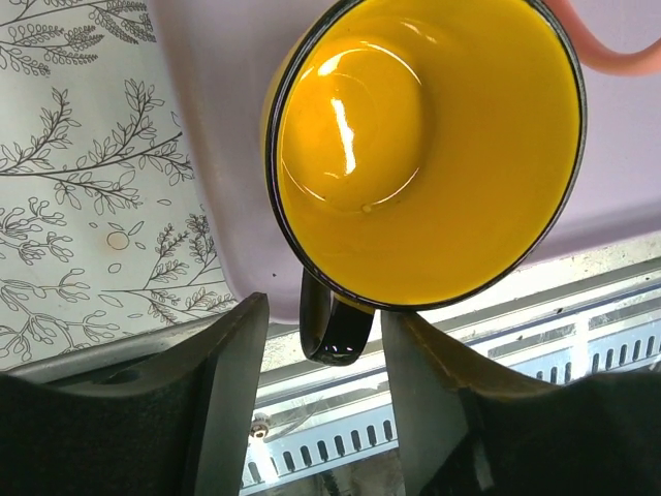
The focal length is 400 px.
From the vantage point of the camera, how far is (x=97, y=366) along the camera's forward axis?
0.654ft

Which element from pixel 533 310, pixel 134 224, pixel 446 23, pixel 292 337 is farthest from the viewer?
pixel 533 310

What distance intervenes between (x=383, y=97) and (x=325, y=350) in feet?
0.293

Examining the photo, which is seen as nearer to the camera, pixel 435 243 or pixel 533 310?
pixel 435 243

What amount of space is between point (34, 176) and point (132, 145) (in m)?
0.041

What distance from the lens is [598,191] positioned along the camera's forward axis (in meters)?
0.221

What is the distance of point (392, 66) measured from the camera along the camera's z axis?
13.8cm

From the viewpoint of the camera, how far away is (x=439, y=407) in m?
0.077

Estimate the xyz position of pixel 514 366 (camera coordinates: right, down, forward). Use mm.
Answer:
(119, 74, 261)

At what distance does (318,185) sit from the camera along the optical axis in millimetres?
149

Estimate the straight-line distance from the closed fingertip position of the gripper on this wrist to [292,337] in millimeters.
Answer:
75

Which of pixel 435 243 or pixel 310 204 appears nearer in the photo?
pixel 435 243

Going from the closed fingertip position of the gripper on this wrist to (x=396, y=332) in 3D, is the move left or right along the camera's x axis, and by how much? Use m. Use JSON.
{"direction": "right", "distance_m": 0.023}

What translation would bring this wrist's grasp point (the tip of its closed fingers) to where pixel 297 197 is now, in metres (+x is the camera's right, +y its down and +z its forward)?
(-0.009, -0.038, -0.008)

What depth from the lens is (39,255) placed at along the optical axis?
0.174 m

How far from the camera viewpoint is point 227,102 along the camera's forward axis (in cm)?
16.5

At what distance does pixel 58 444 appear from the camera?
4.2 cm

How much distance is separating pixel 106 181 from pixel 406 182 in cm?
12.5

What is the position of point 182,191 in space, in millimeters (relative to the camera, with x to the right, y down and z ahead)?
(-67, -27, 177)

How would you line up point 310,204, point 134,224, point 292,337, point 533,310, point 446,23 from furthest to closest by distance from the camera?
point 533,310 > point 292,337 > point 134,224 > point 310,204 > point 446,23

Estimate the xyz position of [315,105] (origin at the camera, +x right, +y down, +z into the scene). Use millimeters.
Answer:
(-6, -52, 141)

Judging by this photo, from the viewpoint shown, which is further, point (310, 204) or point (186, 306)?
point (186, 306)

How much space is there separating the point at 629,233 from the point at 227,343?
0.241m

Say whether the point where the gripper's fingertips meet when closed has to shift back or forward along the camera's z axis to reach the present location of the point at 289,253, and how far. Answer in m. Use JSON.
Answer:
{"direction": "forward", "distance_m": 0.046}

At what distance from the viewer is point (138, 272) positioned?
18.6 cm

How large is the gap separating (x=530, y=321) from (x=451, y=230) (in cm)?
15.8

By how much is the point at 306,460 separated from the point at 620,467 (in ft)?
0.816
